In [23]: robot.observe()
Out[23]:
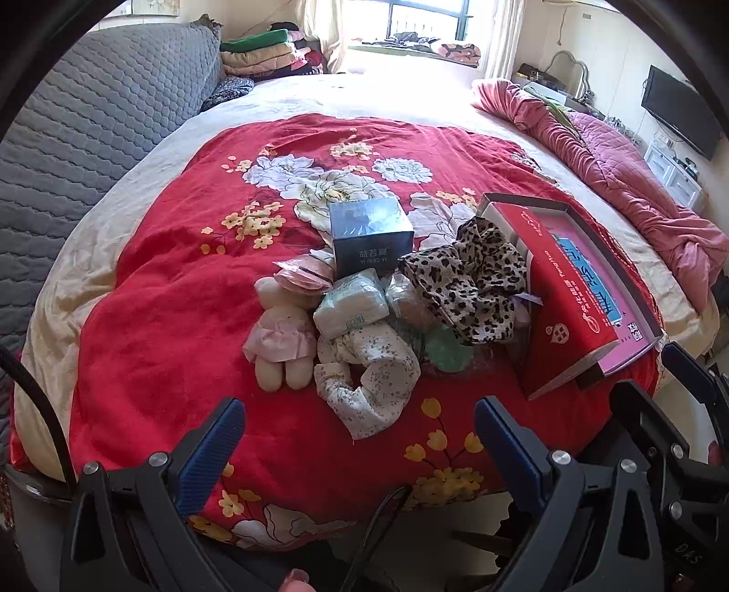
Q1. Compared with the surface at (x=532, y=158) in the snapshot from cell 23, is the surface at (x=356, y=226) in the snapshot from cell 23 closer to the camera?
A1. yep

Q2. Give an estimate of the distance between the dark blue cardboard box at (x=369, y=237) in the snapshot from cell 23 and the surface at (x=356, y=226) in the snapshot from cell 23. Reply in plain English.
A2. Close to 2.0cm.

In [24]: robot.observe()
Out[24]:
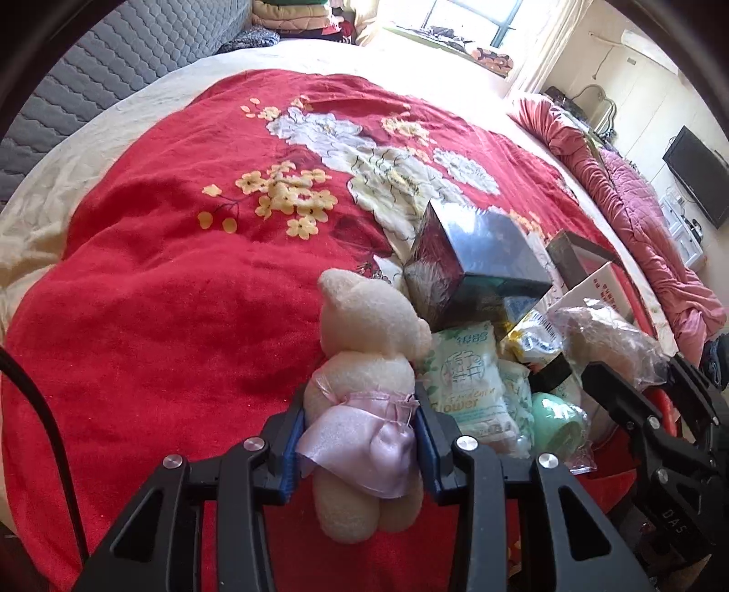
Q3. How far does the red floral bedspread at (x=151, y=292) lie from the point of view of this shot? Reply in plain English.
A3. The depth is 13.0cm.

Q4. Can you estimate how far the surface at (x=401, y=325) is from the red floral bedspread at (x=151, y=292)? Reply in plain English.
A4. approx 14.2cm

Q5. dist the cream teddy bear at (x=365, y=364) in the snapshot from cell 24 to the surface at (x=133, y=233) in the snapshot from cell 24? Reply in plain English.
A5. 20.0cm

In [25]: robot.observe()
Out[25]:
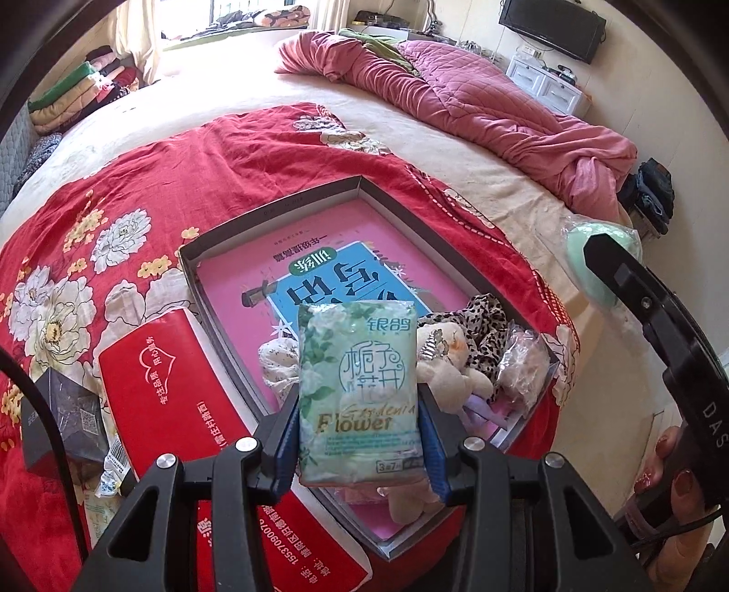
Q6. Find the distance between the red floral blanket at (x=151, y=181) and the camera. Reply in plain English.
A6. About 31.0cm.

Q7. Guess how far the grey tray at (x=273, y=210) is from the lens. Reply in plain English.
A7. Roughly 26.4cm.

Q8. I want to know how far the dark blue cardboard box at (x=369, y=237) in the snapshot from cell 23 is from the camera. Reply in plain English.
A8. About 23.9cm from the camera.

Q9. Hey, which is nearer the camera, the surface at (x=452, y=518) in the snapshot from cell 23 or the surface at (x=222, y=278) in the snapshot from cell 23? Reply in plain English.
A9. The surface at (x=222, y=278) in the snapshot from cell 23, I think.

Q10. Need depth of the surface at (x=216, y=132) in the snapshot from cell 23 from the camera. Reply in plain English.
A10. Approximately 56.6cm.

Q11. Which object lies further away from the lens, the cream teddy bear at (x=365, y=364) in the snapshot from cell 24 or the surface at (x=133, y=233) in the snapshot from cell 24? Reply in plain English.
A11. My answer is the surface at (x=133, y=233) in the snapshot from cell 24.

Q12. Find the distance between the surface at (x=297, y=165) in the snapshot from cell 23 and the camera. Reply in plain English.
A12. Maybe 44.4cm.

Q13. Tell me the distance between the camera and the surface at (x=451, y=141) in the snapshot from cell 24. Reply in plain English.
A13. About 39.7cm.

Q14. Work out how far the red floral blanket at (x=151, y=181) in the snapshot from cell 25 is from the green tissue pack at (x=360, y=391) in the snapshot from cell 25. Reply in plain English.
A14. Approximately 46.6cm.

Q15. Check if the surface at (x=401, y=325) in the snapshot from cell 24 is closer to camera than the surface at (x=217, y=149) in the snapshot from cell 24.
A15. yep

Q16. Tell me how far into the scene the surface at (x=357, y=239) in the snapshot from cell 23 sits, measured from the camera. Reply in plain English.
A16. Its depth is about 23.9cm.

